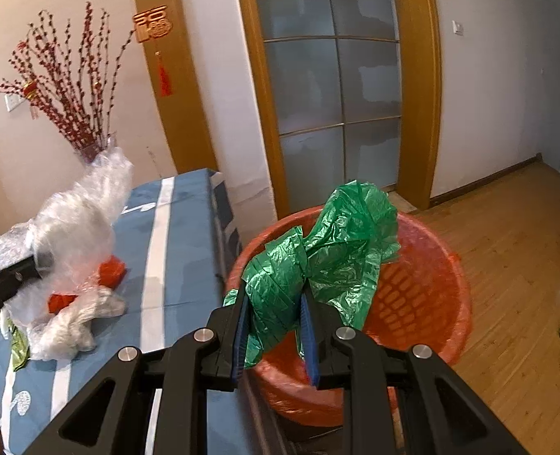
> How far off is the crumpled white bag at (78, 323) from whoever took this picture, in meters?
0.203m
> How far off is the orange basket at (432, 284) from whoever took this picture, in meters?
0.291m
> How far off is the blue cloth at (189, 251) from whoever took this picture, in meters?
0.325m
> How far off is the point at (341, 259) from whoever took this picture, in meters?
0.123m
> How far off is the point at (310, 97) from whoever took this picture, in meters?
1.211m
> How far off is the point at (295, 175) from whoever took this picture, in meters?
1.457m
